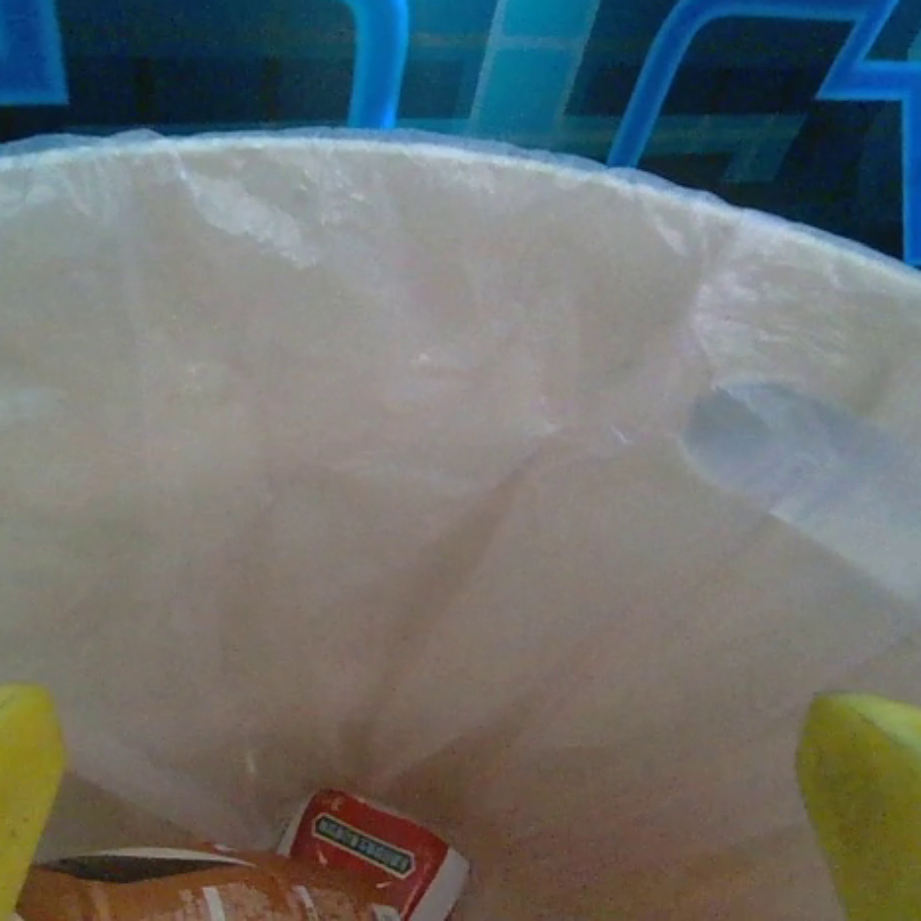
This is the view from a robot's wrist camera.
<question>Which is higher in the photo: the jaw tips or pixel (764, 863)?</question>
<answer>The jaw tips are higher in the photo.</answer>
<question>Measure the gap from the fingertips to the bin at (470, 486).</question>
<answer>I'd put it at 81 millimeters.</answer>
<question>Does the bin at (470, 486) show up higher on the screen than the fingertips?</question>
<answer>Yes.</answer>
